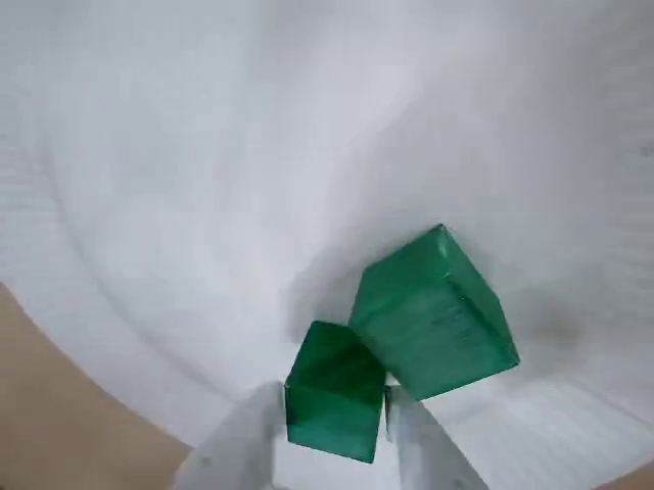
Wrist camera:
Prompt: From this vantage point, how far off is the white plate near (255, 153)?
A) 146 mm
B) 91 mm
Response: B)

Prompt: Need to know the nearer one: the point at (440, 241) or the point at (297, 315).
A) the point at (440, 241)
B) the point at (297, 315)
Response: A)

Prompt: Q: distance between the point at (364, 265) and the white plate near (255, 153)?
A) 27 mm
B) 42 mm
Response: B)

